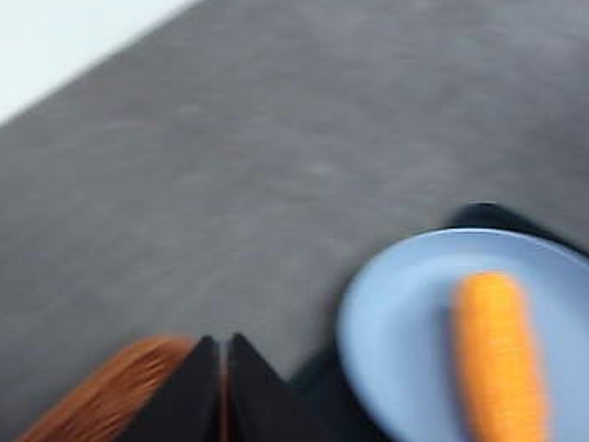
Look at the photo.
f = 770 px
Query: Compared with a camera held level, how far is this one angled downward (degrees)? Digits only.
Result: 47
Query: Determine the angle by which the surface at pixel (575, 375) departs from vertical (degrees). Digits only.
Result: 86
